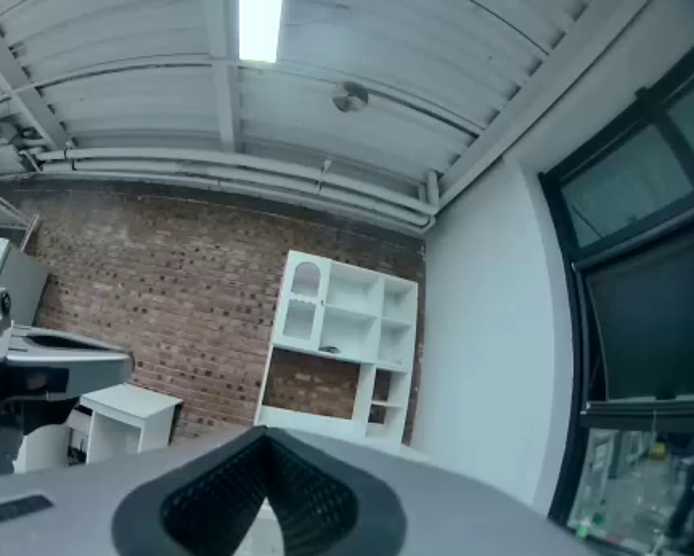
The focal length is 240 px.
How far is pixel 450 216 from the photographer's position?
2172 mm

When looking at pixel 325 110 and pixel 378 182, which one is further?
pixel 378 182

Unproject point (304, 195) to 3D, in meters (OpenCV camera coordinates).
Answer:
(-0.331, -0.695, 1.978)

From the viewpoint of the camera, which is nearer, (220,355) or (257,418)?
(257,418)

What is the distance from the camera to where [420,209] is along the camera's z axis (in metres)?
2.008

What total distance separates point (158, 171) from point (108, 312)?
4.055 ft

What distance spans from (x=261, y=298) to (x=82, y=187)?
2.173 meters

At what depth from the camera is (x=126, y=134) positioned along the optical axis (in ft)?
4.889

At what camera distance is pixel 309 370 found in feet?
5.513

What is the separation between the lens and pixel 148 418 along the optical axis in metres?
0.803

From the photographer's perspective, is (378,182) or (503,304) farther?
(378,182)

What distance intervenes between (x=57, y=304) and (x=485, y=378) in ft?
10.523

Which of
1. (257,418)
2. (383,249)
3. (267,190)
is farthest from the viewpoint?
(383,249)

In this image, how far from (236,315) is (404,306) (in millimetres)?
1280

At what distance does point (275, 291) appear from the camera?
1782mm

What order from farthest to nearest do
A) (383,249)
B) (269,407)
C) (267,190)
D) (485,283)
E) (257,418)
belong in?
(383,249), (267,190), (485,283), (269,407), (257,418)

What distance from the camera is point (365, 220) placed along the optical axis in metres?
2.304

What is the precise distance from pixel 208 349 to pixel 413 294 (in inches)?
62.08

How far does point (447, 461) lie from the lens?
4.462 ft

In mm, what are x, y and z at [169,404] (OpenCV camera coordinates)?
(-1053, 771, 1086)

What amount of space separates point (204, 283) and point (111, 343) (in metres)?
0.870

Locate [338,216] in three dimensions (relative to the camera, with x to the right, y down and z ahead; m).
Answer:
(-0.068, -0.562, 2.222)

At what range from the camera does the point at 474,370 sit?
59.04 inches
